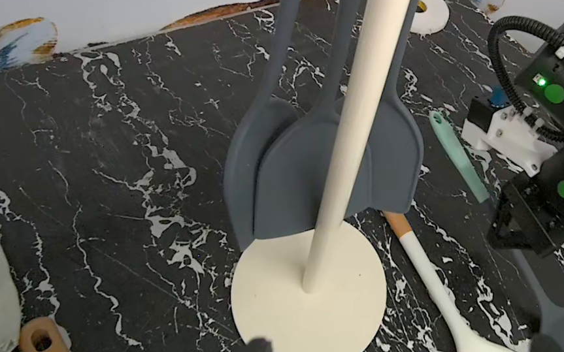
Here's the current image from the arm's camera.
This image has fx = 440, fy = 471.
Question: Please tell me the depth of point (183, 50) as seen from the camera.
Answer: 57.5cm

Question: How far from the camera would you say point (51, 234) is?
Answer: 44.3cm

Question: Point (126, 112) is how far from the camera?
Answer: 51.8cm

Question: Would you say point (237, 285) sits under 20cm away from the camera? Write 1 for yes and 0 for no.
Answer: 0

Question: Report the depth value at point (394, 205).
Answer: 35.4cm

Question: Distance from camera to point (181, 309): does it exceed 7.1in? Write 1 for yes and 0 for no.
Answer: 1

